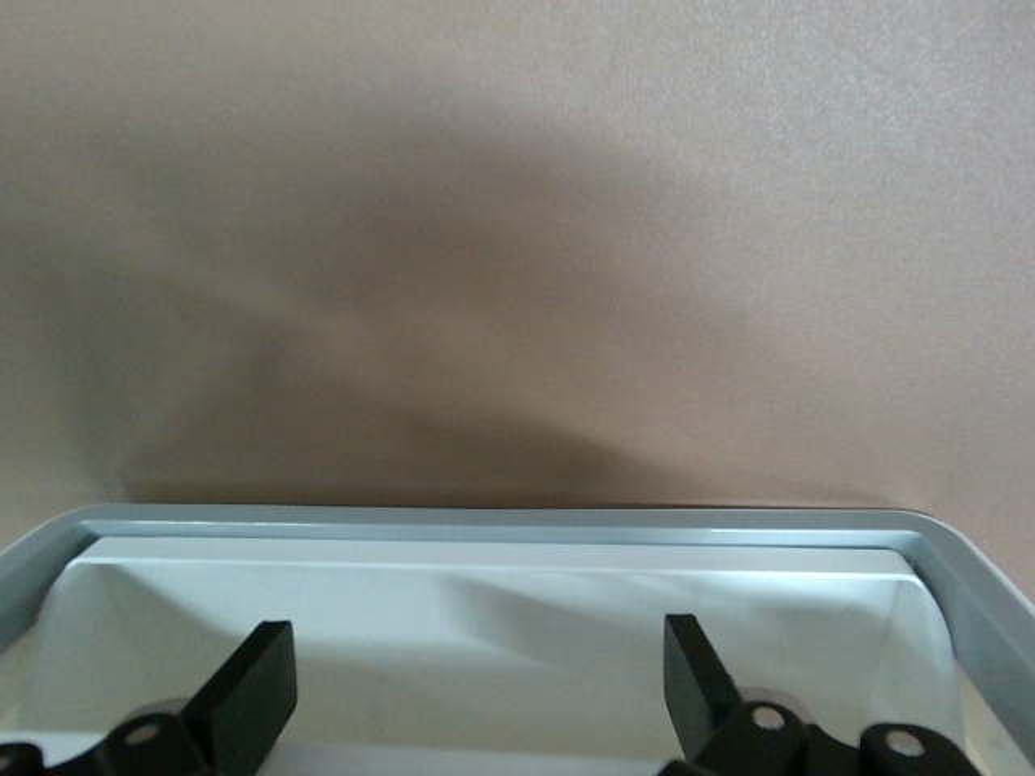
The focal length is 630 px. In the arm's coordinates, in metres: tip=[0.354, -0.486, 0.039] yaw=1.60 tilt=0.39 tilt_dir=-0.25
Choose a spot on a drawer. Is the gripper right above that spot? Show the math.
Drawer: pixel (485, 526)
Where the gripper would land: (491, 591)
Offset right in the image ≈ -0.004 m
Offset up in the image ≈ 0.010 m
Image right, in the arm's axes = (cos(yaw), sin(yaw)) = (cos(1.60), sin(1.60)) = (-0.029, 1.000)
Image up, in the arm's axes = (-sin(yaw), cos(yaw)) = (-1.000, -0.029)
Move = offset right · image right + offset up · image up = -0.004 · (-0.029, 1.000) + 0.010 · (-1.000, -0.029) = (-0.010, -0.004) m
Goal = tip + move = (0.354, -0.486) + (-0.010, -0.004) = (0.344, -0.490) m
Length of the move = √((-0.010)² + (-0.004)²) = 0.011 m
Lined up (within 0.02 m)? 0.011 < 0.02, so yes
